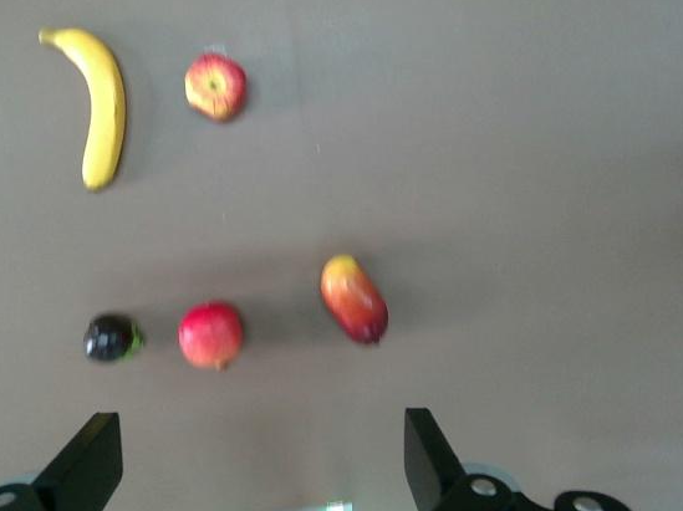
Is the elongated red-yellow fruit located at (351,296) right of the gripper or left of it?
Right for the elongated red-yellow fruit located at (351,296).
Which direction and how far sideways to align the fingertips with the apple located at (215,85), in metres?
Should be 0.079 metres to the left.
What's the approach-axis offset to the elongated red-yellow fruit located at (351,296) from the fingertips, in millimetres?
422 millimetres or so.
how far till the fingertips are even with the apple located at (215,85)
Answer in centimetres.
The apple located at (215,85): 38.8 centimetres.
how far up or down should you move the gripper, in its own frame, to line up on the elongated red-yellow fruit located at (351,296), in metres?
The gripper should go 0.045 metres down.
